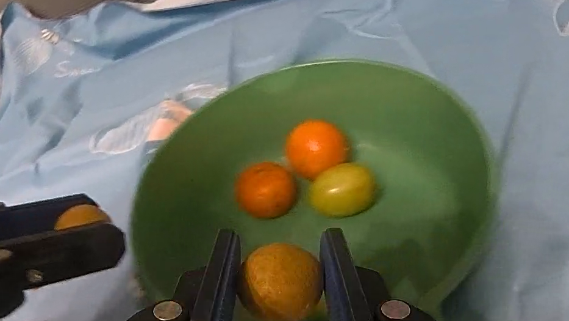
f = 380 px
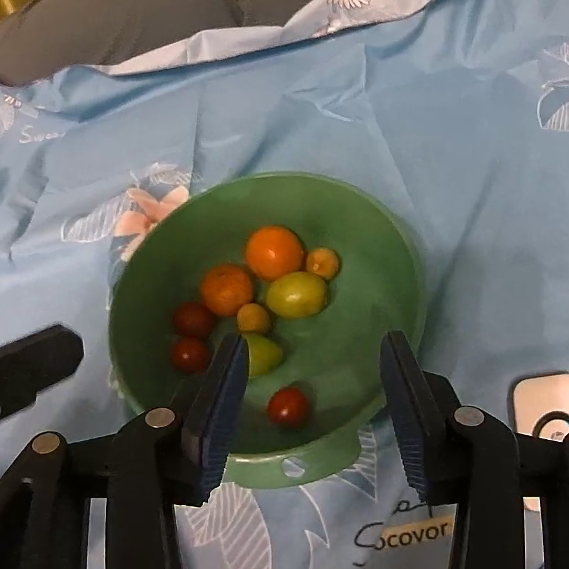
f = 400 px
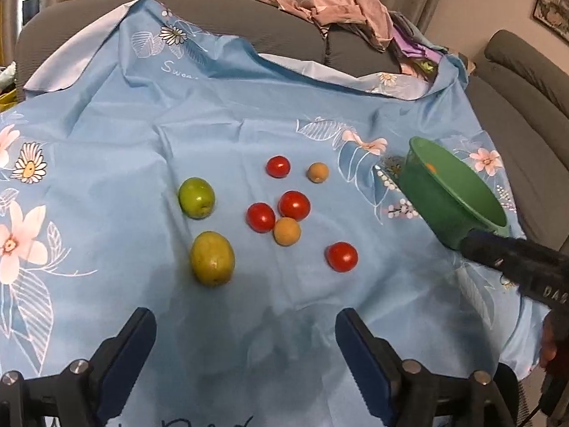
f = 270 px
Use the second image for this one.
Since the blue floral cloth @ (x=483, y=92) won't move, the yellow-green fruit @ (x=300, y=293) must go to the right in the image to meet it.
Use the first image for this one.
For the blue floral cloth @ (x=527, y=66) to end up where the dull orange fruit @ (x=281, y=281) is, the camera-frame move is 258 millimeters left, 118 millimeters down and 225 millimeters back.
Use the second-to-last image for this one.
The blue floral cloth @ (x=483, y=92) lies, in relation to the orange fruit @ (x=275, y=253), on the right side of it in the image.
